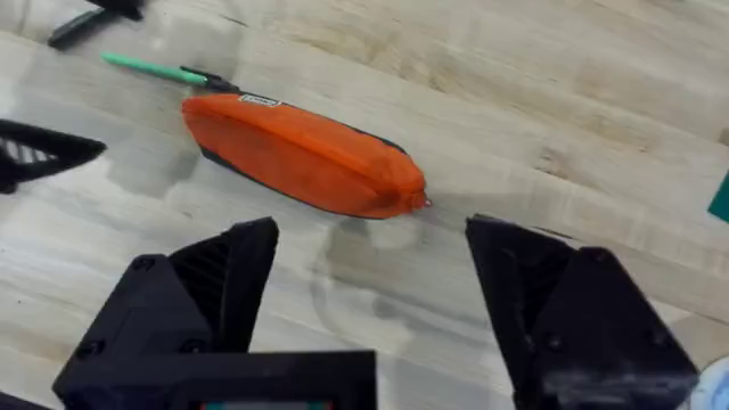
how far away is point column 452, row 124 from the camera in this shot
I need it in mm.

That's 444mm.

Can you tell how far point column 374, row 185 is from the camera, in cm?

Roughly 35.9cm from the viewpoint.

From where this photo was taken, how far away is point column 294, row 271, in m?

0.440m, roughly.

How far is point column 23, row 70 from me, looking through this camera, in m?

Estimated at 0.439m.

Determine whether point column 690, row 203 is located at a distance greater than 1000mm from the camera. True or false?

false

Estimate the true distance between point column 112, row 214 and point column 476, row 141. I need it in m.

About 0.393m.

